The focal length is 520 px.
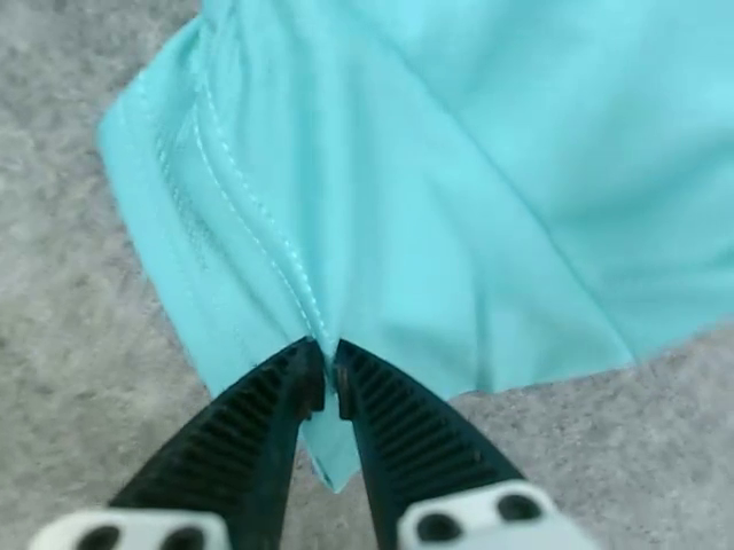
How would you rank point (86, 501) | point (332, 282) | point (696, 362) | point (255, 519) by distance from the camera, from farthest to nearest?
point (696, 362)
point (86, 501)
point (332, 282)
point (255, 519)

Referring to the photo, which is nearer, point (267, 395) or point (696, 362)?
point (267, 395)

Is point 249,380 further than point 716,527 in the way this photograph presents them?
No

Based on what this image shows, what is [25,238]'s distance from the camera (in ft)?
0.41

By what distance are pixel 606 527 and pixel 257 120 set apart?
0.686ft

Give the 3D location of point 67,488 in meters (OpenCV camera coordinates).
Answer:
(-0.086, 0.065, 0.153)

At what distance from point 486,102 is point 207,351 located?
3.73 inches

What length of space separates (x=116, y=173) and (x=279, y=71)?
44mm

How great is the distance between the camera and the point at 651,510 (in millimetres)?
214

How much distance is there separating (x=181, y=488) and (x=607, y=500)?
0.610ft

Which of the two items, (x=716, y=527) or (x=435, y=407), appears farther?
(x=716, y=527)

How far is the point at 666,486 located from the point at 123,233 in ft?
0.72

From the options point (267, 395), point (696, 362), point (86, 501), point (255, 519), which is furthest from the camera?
point (696, 362)

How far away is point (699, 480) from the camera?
211mm

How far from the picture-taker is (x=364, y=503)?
185mm

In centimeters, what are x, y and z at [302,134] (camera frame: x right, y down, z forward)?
(-1.3, -3.1, 12.0)

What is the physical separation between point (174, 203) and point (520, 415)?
0.13 meters

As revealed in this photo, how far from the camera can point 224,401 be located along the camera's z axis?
101 mm

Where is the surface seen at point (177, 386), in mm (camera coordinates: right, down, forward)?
(-52, 34, 147)

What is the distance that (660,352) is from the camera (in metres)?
0.18

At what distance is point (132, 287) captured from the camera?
0.13 meters

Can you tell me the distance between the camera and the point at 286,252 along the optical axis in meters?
0.13

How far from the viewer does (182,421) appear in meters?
0.15
